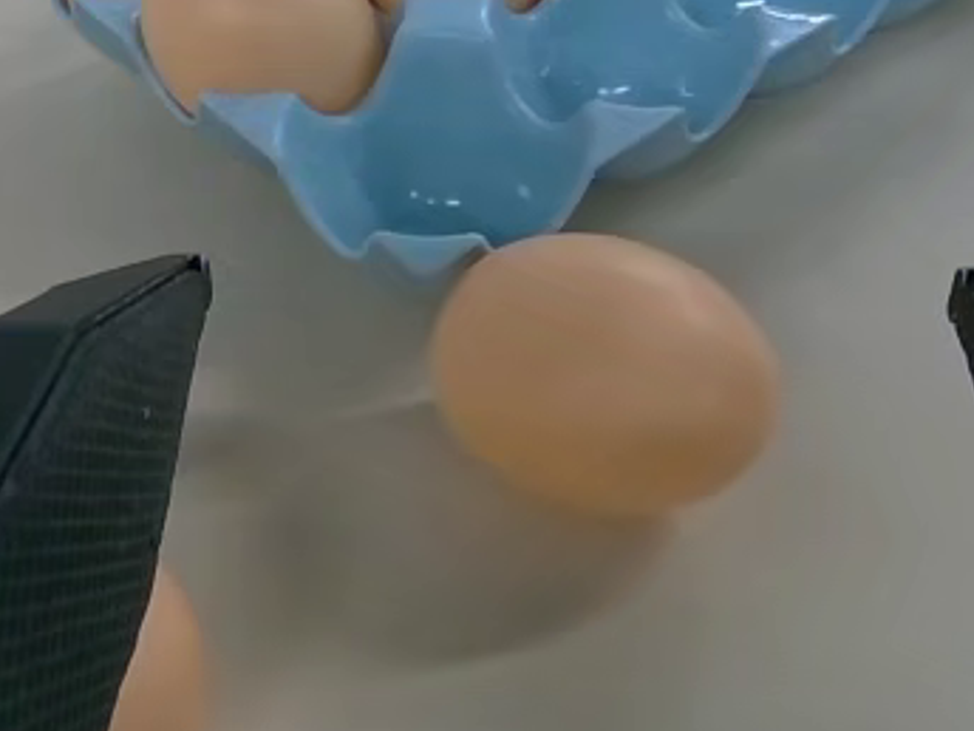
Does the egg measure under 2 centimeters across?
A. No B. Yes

A

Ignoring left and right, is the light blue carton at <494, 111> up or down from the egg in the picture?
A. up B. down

A

